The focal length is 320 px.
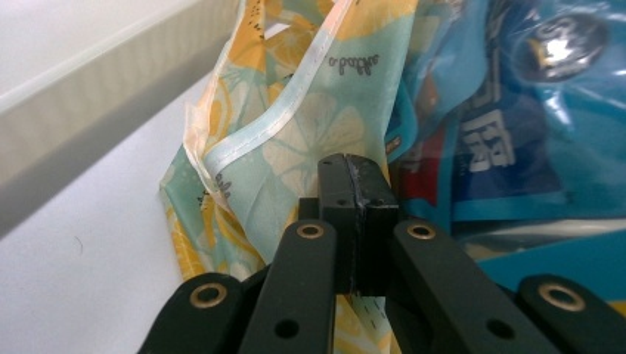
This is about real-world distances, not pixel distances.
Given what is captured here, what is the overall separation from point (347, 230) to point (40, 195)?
109mm

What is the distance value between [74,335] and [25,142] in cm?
6.2

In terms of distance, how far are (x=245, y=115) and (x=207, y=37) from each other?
7.8 centimetres

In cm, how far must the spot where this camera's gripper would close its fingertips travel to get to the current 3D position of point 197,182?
5.8

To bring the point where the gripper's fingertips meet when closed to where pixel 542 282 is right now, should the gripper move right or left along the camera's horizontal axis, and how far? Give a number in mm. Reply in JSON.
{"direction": "right", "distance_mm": 32}

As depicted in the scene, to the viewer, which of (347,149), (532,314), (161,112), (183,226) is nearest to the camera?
(532,314)

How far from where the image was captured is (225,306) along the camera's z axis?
0.179 feet

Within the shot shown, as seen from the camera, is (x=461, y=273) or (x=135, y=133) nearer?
(x=461, y=273)

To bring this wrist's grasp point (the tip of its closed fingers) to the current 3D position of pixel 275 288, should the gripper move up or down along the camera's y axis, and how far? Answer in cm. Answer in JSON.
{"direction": "down", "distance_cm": 1.7}

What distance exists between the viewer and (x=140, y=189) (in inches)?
5.00

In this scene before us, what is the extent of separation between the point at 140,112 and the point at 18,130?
5.1cm

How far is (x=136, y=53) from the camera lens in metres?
0.12

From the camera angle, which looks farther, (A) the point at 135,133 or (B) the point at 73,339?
(A) the point at 135,133

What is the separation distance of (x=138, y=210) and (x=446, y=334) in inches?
4.55

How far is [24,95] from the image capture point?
87 mm

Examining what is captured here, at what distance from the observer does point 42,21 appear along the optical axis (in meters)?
0.14

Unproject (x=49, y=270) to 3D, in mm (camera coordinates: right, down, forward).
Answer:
(-86, 31, 104)

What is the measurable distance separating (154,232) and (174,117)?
2.13 inches

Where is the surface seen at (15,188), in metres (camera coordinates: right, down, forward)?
(-0.101, 0.004, 0.108)

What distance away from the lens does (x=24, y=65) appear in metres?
0.12

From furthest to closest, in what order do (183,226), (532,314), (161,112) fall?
(161,112) > (183,226) > (532,314)

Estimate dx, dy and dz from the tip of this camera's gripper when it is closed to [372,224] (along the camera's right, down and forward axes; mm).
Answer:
(4, 9, -35)

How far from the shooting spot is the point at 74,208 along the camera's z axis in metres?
0.11

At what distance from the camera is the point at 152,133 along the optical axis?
0.14m

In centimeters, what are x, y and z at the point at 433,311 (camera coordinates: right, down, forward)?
(2.0, 2.3, 5.3)

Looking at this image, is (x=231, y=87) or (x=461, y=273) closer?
(x=461, y=273)

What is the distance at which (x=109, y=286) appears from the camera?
0.11m
